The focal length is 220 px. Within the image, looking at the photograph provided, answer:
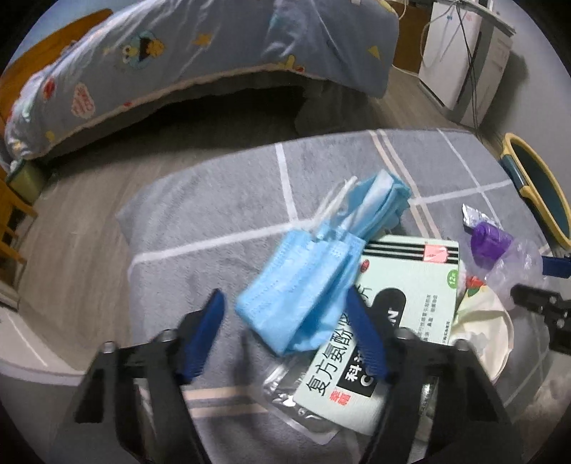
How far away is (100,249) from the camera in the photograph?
1.431 feet

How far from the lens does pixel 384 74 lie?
38.3cm

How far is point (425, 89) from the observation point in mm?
768

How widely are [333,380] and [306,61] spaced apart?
0.52m

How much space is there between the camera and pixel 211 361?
0.13m

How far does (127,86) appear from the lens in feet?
1.33

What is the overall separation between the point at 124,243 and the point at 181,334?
0.51 metres

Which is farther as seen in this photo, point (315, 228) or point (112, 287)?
point (112, 287)

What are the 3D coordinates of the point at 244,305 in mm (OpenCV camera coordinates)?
(-24, 41, 123)

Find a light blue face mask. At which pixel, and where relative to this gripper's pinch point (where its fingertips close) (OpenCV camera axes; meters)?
(300, 296), offset (0.008, 0.000, -0.009)

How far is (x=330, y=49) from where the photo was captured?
338 millimetres

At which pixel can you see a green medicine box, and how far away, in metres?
[403,307], 0.106 metres

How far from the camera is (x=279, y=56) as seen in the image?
364 mm

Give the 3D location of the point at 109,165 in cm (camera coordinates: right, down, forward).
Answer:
(-66.1, -26.2, 59.7)

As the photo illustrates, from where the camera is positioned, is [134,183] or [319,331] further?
[134,183]

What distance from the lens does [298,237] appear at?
14.8 centimetres

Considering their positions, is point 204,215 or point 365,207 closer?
point 365,207

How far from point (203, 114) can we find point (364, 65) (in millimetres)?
573

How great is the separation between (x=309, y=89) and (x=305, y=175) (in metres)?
0.37
